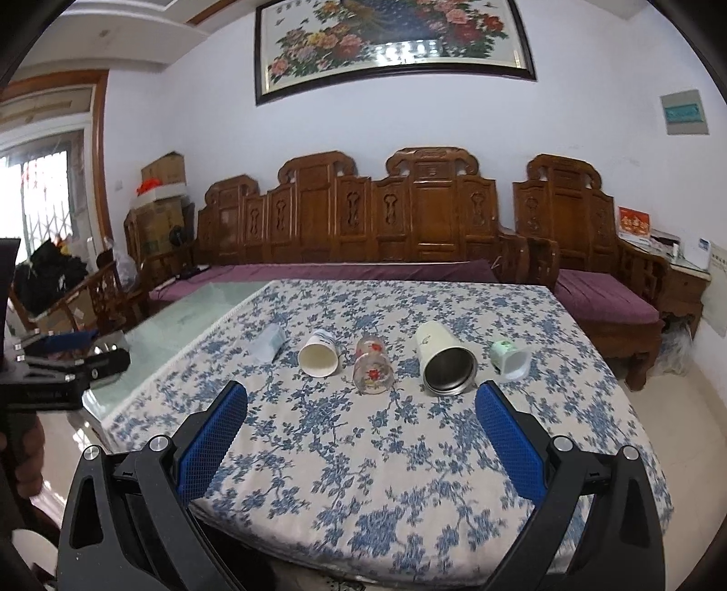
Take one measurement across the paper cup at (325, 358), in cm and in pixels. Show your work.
Physical span: about 7.3 cm
Opposite edges: (304, 344), (338, 367)
Span in the image = sqrt((338 - 304)^2 + (367 - 344)^2) = 41 px
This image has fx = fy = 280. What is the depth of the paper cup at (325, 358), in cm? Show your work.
Depth = focal length * physical span / span in the image = 280 * 7.3 / 41 = 49.9 cm
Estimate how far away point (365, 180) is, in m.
1.512
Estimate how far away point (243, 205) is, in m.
1.769
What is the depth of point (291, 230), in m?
1.695
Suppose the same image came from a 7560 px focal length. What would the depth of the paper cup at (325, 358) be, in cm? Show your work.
Depth = focal length * physical span / span in the image = 7560 * 7.3 / 41 = 1346.0 cm
